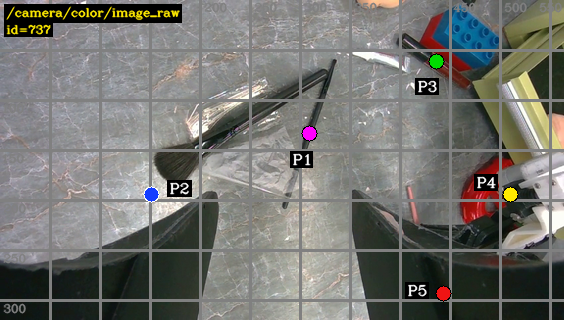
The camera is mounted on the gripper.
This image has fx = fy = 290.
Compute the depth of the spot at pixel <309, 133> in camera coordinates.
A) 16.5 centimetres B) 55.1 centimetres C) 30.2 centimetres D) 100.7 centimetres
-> C) 30.2 centimetres
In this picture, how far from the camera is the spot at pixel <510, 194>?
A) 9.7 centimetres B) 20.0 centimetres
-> B) 20.0 centimetres
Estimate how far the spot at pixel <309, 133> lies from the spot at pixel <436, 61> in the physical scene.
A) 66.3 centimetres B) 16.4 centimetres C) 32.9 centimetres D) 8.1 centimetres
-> B) 16.4 centimetres
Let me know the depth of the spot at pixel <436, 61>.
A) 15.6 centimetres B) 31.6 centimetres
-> B) 31.6 centimetres
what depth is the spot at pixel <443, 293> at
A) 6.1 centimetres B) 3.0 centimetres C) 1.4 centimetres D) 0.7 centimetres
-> A) 6.1 centimetres
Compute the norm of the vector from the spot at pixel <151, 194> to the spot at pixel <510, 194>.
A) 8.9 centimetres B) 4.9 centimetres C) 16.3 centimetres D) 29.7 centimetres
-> D) 29.7 centimetres
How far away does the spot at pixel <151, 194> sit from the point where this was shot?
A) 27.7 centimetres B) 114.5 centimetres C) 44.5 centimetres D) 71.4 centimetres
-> A) 27.7 centimetres
